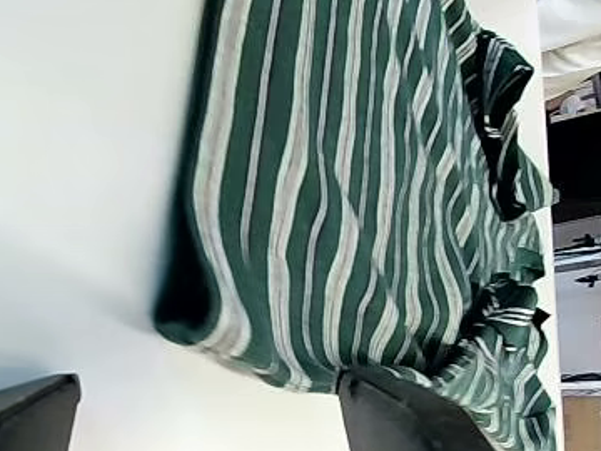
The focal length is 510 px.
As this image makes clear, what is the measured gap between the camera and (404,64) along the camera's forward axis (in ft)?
0.907

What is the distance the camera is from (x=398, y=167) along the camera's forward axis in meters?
0.249

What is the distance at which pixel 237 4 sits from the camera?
0.160 metres

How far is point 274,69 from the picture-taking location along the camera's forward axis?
169 millimetres

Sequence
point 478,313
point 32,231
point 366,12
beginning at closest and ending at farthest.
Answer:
point 32,231 < point 366,12 < point 478,313

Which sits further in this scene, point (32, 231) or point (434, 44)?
point (434, 44)

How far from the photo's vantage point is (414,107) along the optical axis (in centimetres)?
28.2

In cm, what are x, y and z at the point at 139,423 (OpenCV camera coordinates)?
(-3.6, 4.4, 10.5)

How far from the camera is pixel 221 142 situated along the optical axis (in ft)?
0.464

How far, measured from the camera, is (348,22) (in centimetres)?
22.1

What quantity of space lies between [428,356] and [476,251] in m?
0.110

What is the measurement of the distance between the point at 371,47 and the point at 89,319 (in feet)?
0.596

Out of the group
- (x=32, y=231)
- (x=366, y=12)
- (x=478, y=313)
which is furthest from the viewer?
(x=478, y=313)

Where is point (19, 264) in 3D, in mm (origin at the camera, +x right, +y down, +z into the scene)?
(-53, 7, 90)

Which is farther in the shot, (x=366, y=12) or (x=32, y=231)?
(x=366, y=12)

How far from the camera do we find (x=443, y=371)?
0.255 metres

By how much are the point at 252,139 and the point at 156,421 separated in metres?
0.084

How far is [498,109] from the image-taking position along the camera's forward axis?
0.406m

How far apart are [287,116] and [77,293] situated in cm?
9.3

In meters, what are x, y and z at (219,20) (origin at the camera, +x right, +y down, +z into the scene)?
(-0.023, -0.056, 0.153)

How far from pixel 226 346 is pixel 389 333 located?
0.352 feet

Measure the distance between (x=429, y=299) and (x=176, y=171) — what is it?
0.559 feet

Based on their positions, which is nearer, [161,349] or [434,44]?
[161,349]
